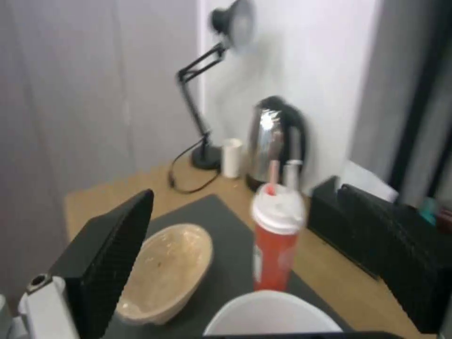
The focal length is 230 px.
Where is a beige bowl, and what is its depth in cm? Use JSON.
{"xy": [173, 260], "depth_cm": 50.6}
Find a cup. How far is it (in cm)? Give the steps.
Pixel: (231, 151)
Endpoints: (221, 157), (240, 159)
Span in pixels = sqrt((240 - 221)^2 + (159 - 157)^2) = 19 px
True span: about 6.9 cm
Depth = focal length * true span / span in pixels = 230 * 6.9 / 19 = 83.5 cm
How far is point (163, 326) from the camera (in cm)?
42.7
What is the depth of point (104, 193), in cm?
74.0
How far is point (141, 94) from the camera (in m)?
1.15
